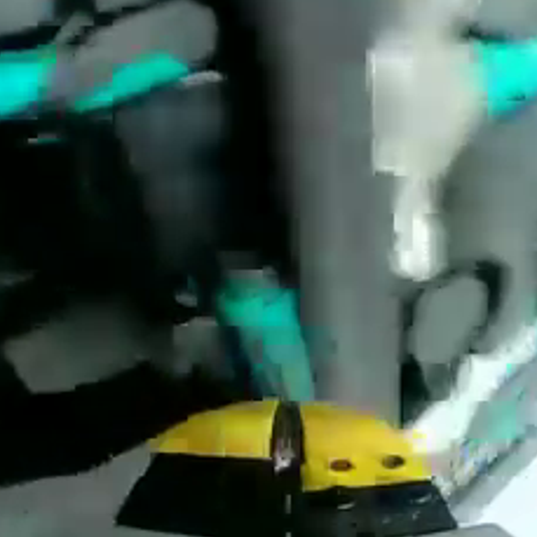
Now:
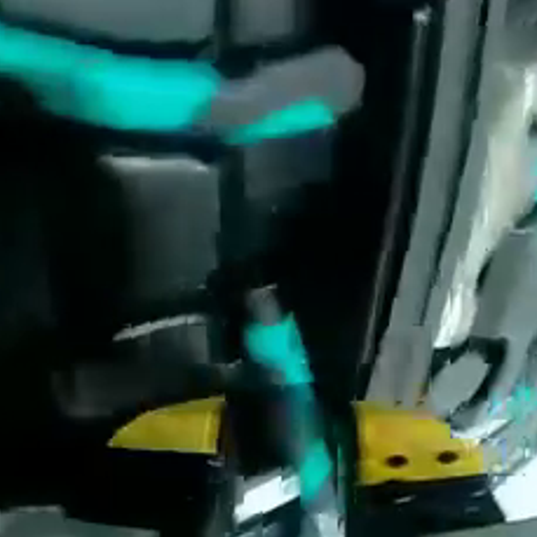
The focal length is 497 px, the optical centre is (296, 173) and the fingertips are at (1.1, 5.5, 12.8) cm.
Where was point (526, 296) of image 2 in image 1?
[512, 210]
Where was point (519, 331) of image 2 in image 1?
[514, 247]
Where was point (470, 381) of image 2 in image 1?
[470, 305]
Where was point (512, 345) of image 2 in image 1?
[509, 263]
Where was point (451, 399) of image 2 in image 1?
[454, 327]
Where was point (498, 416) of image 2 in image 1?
[530, 335]
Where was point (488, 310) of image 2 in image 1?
[466, 230]
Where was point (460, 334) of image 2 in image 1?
[438, 258]
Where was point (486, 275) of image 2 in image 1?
[453, 194]
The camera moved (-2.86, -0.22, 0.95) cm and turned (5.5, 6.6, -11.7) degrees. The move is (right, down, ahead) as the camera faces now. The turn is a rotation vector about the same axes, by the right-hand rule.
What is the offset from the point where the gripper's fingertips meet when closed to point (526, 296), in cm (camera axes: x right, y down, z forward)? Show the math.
Same point in image 1: (512, 210)
Lens distortion: too large to triangulate
Estimated depth ≈ 15.3 cm
Right of the camera ≈ 7.9 cm
Down from the camera ≈ 4.2 cm
Offset = (right, down, depth) - fingertips = (7.9, 4.2, 15.3) - (1.1, 5.5, 12.8) = (6.8, -1.3, 2.5) cm
Is that point where the fingertips would close? no
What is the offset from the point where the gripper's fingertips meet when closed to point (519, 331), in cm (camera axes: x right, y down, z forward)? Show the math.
Same point in image 1: (514, 247)
Lens distortion: too large to triangulate
Estimated depth ≈ 16.2 cm
Right of the camera ≈ 8.2 cm
Down from the camera ≈ 5.8 cm
Offset = (right, down, depth) - fingertips = (8.2, 5.8, 16.2) - (1.1, 5.5, 12.8) = (7.1, 0.3, 3.4) cm
Is that point where the fingertips would close? no
